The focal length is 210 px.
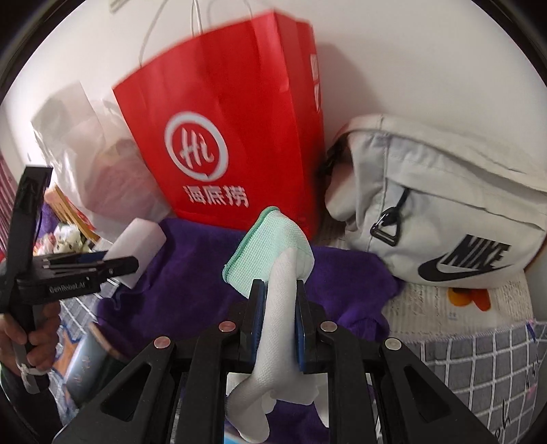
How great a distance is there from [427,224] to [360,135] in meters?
0.11

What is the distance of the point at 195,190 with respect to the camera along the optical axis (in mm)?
254

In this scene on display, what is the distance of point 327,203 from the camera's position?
24.1cm

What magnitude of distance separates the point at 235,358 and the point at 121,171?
1.120 ft

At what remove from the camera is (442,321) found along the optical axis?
0.18m

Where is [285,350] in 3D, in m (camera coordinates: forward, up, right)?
(0.071, -0.045, 0.003)

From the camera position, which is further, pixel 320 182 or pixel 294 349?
pixel 320 182

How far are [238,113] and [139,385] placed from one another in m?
0.20

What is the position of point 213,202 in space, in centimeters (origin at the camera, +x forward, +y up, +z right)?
(26.1, 3.9, -8.2)

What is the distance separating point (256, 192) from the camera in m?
0.23

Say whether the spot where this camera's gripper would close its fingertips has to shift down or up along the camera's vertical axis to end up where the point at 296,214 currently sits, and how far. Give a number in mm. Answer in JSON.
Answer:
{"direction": "up", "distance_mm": 56}

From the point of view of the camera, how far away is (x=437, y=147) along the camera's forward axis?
0.13 meters

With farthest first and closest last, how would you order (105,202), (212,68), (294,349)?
(105,202) → (212,68) → (294,349)

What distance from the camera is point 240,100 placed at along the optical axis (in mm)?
153

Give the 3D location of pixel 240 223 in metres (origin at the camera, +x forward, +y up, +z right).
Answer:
(0.272, 0.011, -0.048)

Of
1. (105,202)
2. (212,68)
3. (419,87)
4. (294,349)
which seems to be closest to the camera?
(294,349)

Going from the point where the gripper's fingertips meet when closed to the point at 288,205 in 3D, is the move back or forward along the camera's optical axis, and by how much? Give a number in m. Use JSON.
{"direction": "forward", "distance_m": 0.098}

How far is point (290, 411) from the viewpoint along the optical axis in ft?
0.47

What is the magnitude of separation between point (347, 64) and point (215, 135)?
187 mm

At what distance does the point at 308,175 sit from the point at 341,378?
0.19 meters

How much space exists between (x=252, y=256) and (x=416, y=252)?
0.546 feet

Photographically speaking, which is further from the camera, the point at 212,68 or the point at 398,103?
the point at 398,103

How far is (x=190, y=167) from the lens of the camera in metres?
0.23

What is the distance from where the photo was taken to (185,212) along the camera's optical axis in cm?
30.7

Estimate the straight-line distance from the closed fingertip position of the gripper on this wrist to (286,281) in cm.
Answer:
3.2

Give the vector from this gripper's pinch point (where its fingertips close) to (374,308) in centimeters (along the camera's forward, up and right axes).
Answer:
(4.8, -3.6, 9.2)

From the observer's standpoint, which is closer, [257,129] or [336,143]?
[257,129]
